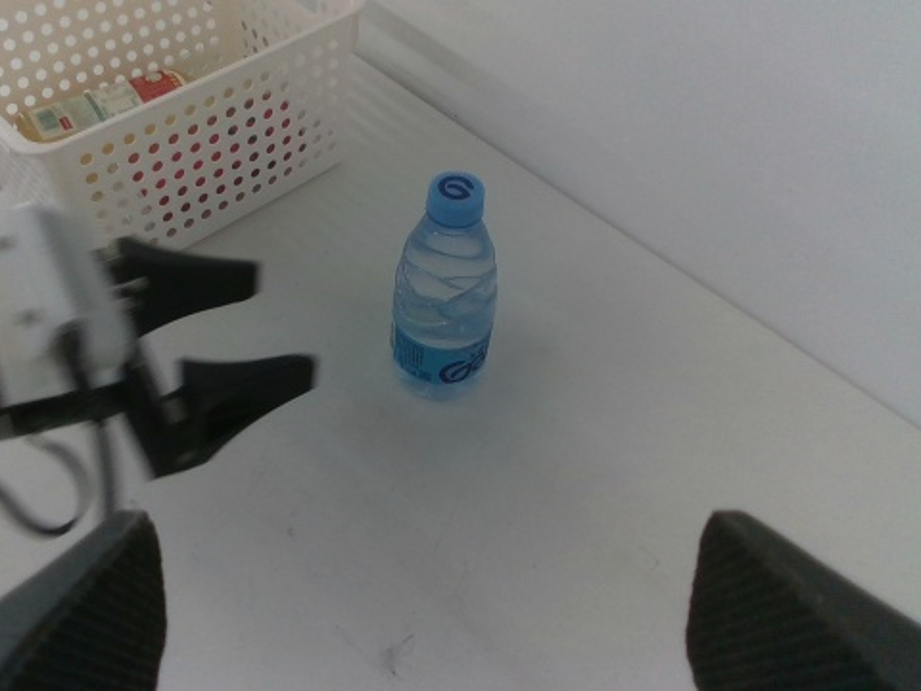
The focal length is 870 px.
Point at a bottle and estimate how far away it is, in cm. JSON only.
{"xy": [448, 265], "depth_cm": 49.3}
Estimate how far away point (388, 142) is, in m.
0.772
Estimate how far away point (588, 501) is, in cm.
55.8
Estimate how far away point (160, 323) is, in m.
0.449
